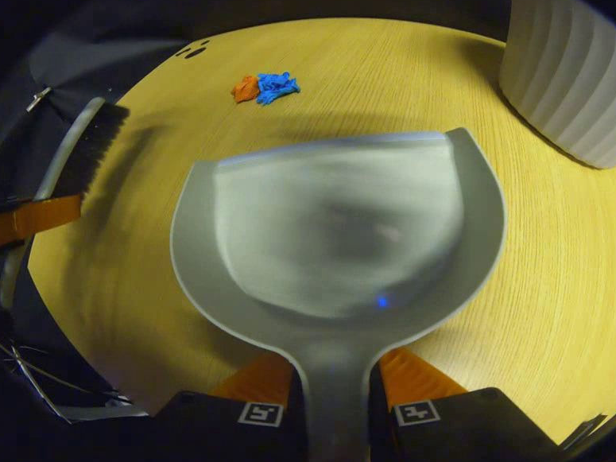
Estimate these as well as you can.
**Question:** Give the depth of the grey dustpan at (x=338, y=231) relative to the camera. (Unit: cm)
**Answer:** It's about 16 cm away.

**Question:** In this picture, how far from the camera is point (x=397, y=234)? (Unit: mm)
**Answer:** It's roughly 146 mm from the lens.

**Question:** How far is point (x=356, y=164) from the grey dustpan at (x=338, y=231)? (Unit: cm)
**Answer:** Somewhere around 5 cm.

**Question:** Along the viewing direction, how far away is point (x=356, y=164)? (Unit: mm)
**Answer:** About 160 mm.

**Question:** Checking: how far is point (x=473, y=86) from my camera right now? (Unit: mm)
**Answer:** About 180 mm.

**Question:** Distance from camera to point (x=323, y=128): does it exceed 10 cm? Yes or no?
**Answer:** yes

